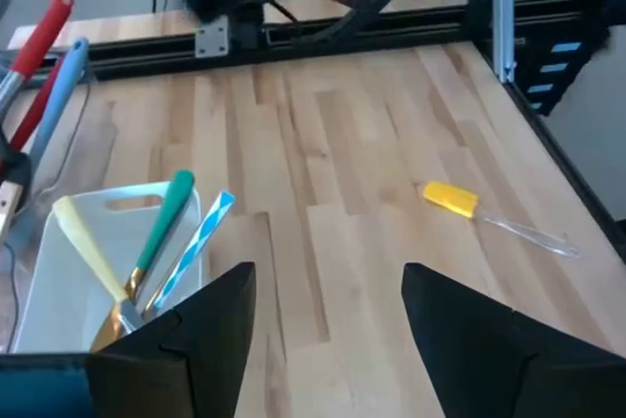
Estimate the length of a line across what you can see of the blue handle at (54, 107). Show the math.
Real size: about 15.3 cm
Edges: (31, 161), (84, 39)
Size in pixels = sqrt((84 - 31)^2 + (161 - 39)^2) = 133 px
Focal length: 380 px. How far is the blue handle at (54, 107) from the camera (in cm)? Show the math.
Depth = focal length * real size / size in pixels = 380 * 15.3 / 133 = 43.7 cm
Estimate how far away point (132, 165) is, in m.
0.478
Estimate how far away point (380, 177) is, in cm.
45.8
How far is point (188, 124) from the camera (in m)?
0.516
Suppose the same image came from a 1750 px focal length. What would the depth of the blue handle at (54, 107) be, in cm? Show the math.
Depth = focal length * real size / size in pixels = 1750 * 15.3 / 133 = 201.3 cm
